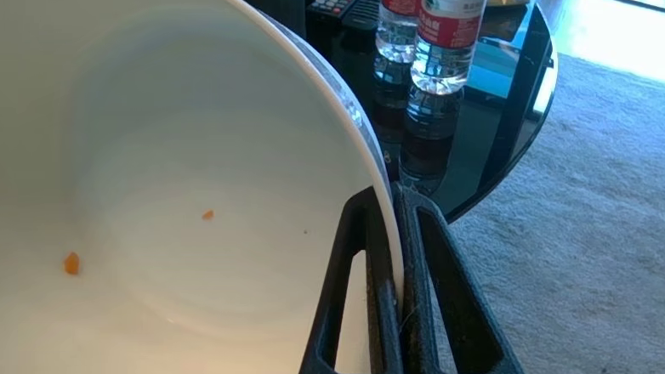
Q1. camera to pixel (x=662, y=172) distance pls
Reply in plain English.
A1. Pixel (x=662, y=172) appears at a camera distance of 117.4 centimeters.

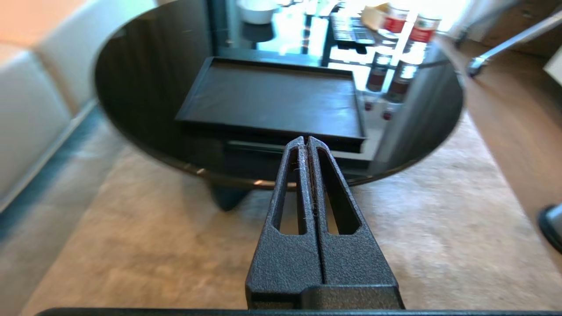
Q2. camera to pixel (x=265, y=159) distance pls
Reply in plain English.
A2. Pixel (x=265, y=159) appears at a camera distance of 49.9 centimeters.

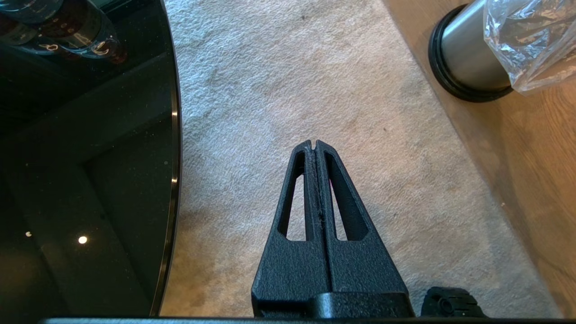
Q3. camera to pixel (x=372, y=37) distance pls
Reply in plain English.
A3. Pixel (x=372, y=37) appears at a camera distance of 67.6 centimeters.

